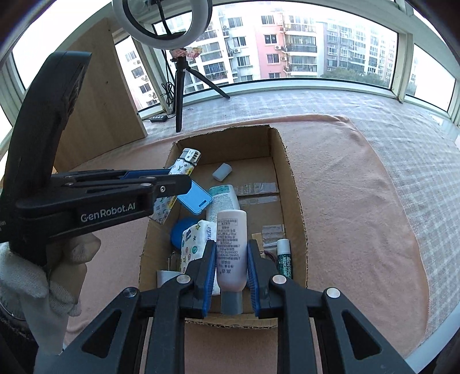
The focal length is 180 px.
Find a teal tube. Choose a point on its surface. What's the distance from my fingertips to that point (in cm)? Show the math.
Where the fingertips would meet: at (232, 248), depth: about 12.9 cm
Teal tube: at (223, 201), depth: about 23.4 cm
Ahead = object depth - fingertip depth = 23.4 - 12.9 = 10.5 cm
Right of the fingertips: about -1.1 cm
Down from the fingertips: about -3.4 cm
Straight-line distance = sqrt(ahead^2 + right^2 + down^2) = sqrt(10.5^2 + (-1.1)^2 + (-3.4)^2) = 11.1 cm
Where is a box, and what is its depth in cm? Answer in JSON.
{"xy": [296, 201], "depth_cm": 17.9}
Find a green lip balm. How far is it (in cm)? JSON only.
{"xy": [284, 256], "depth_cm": 18.6}
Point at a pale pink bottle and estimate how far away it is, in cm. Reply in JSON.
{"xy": [231, 250], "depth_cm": 10.5}
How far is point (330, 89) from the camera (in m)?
0.435
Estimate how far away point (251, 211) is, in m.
0.248
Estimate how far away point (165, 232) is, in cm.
22.6
